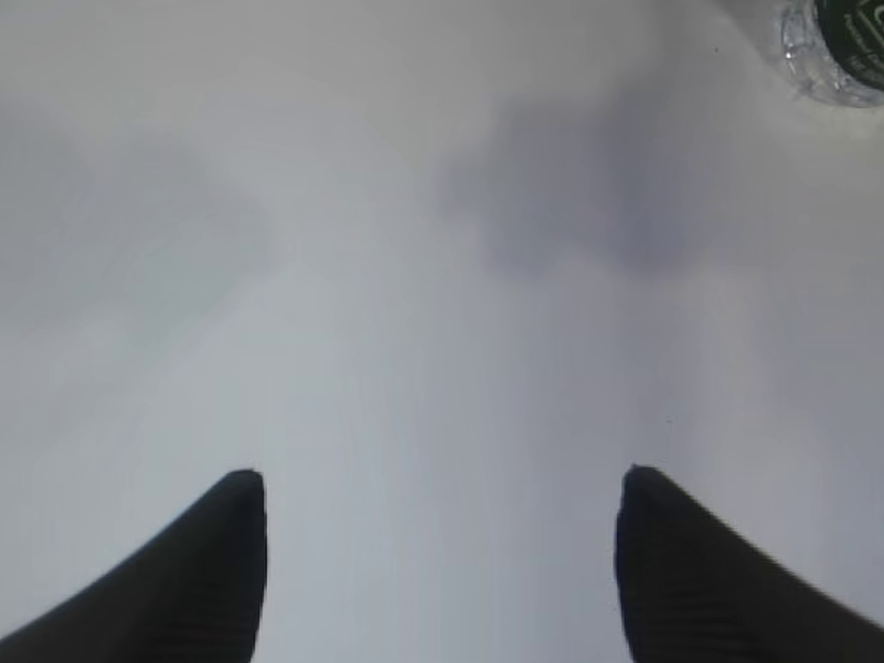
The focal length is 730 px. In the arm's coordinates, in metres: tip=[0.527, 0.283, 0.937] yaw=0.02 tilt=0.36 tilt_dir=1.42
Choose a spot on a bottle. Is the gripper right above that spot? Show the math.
Bottle: pixel (841, 42)
Spot straight below the gripper: (408, 404)
Error right in the image ≈ 0.147 m
Error up in the image ≈ 0.129 m
Image right, in the arm's axes = (cos(yaw), sin(yaw)) = (cos(0.02), sin(0.02)) = (1.000, 0.020)
Image up, in the arm's axes = (-sin(yaw), cos(yaw)) = (-0.020, 1.000)
Move = error right · image right + error up · image up = 0.147 · (1.000, 0.020) + 0.129 · (-0.020, 1.000) = (0.144, 0.132) m
Goal = tip + move = (0.527, 0.283) + (0.144, 0.132) = (0.671, 0.415) m
Distance to move = √(0.144² + 0.132²) = 0.195 m
Lined up (within 0.02 m)? 0.195 ≥ 0.02, so no
